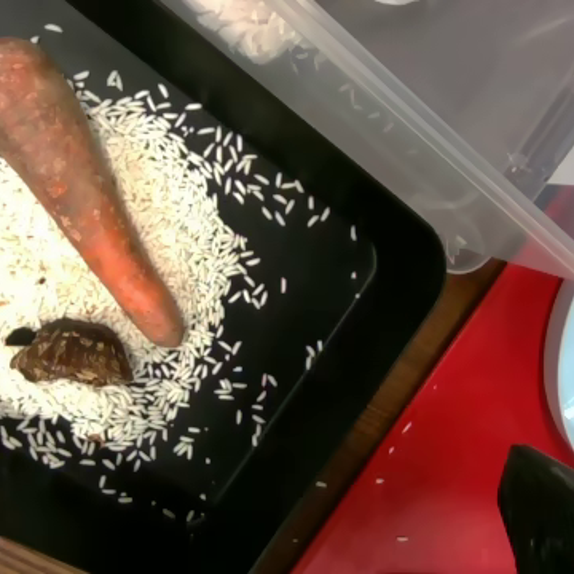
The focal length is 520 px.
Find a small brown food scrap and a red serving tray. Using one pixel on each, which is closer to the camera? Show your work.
Small brown food scrap: at (77, 349), depth ≈ 19.7 cm
Red serving tray: at (413, 523), depth ≈ 27.5 cm
Compare the depths: 19.7 < 27.5
Answer: small brown food scrap
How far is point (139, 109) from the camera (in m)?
0.205
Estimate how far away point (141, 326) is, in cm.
20.7
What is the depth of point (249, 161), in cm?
22.0
